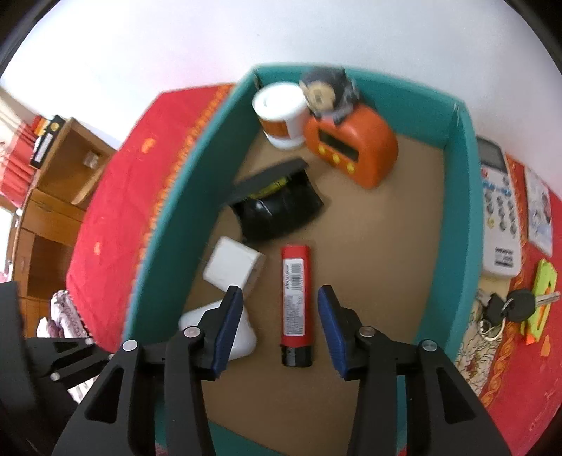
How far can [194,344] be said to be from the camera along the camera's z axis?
66 mm

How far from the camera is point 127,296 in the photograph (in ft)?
0.618

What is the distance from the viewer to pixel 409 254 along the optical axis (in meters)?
0.135

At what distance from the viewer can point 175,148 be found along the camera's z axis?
226 mm

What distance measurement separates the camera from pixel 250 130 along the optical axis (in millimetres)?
179

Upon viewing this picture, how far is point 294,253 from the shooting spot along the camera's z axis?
0.144m

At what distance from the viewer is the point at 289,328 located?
0.131 metres

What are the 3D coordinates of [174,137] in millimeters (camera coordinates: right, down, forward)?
(-137, -126, 234)

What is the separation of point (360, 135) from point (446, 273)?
0.101m

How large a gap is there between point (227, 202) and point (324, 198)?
0.237 feet

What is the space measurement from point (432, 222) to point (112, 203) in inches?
14.58

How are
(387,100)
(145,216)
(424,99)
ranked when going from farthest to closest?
(145,216)
(387,100)
(424,99)

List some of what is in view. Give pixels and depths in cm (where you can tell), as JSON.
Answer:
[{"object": "green case", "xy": [545, 274]}, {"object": "white jar", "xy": [281, 112], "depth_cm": 13.9}, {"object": "orange monkey clock", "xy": [351, 151], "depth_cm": 13.1}, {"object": "card", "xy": [539, 214]}, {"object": "black pouch", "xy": [277, 207], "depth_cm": 16.4}, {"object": "box", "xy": [463, 210], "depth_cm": 9.3}]

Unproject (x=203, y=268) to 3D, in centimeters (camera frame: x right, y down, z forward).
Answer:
(-6.4, 2.8, 17.0)

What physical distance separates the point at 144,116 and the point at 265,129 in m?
0.291

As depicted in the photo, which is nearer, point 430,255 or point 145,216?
point 430,255

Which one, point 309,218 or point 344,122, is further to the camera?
point 309,218

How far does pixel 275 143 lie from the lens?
176 millimetres
